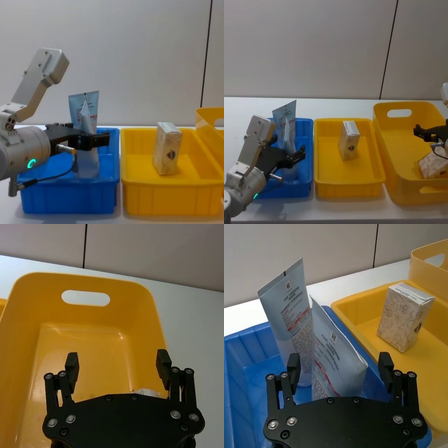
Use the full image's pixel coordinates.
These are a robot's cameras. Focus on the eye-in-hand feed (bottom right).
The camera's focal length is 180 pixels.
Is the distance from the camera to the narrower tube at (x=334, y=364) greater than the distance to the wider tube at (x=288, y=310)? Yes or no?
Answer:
no
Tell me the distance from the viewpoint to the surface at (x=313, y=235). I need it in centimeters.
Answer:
41.9 cm
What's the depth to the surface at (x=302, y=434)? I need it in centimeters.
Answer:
9.6 cm
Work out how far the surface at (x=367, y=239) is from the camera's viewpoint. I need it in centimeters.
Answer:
49.8 cm
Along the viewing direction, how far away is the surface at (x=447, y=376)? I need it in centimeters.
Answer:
28.1 cm
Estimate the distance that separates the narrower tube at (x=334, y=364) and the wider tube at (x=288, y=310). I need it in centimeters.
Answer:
7.2 cm
